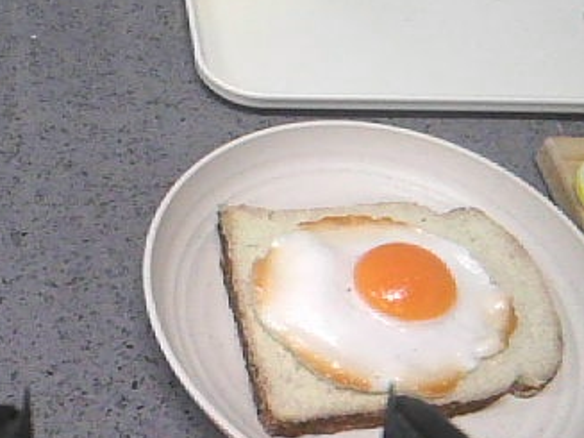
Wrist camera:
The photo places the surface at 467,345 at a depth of 350 mm.
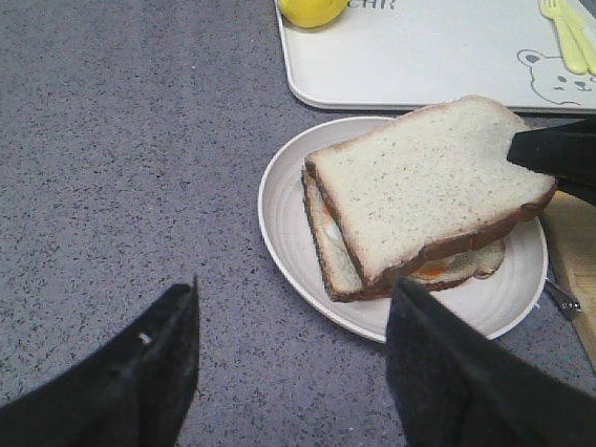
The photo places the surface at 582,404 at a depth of 72 mm.
